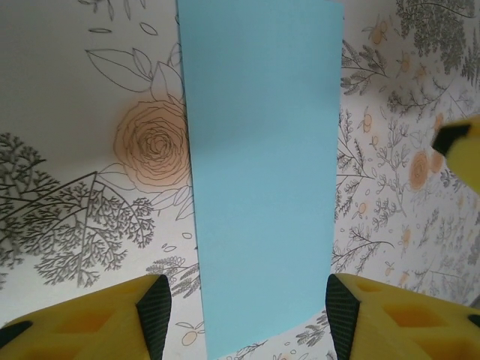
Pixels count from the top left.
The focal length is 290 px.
remaining fingertip advance to the paper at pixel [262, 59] in m?
0.099
How far left/right must the TCP travel to sit in line with the paper in m?
right 0.009
Work out whether, in its camera frame, the gripper shifts up or down to point straight at the paper.
up
